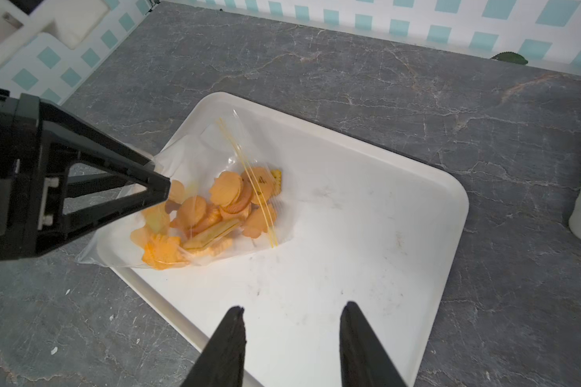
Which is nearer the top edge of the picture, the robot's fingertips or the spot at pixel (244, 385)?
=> the robot's fingertips
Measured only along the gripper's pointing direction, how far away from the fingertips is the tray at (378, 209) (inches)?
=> 7.5
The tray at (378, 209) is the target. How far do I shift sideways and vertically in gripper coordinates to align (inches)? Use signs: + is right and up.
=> [3.9, -3.0]
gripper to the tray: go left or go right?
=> right
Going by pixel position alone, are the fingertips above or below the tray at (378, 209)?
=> below
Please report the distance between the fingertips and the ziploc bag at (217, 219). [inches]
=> 8.8
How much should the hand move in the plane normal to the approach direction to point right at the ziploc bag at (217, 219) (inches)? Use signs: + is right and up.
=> [-3.3, -3.4]
